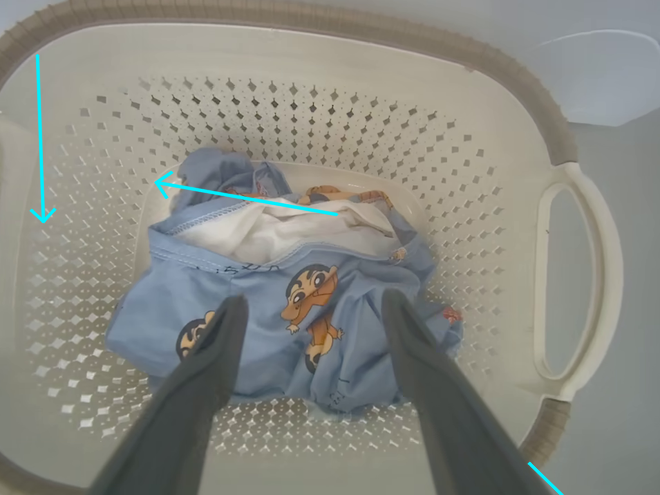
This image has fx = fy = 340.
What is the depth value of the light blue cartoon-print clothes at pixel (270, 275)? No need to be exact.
0.19 meters

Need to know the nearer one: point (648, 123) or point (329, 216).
Point (329, 216)

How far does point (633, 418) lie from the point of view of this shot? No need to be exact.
0.29 meters

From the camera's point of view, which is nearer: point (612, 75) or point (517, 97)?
Point (517, 97)

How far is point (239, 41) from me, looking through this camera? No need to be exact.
0.16 meters

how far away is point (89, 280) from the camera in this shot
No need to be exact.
0.20 meters

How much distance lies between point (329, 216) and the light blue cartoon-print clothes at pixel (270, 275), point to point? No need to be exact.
0.05 meters

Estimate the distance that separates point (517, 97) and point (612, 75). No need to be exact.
0.11 meters

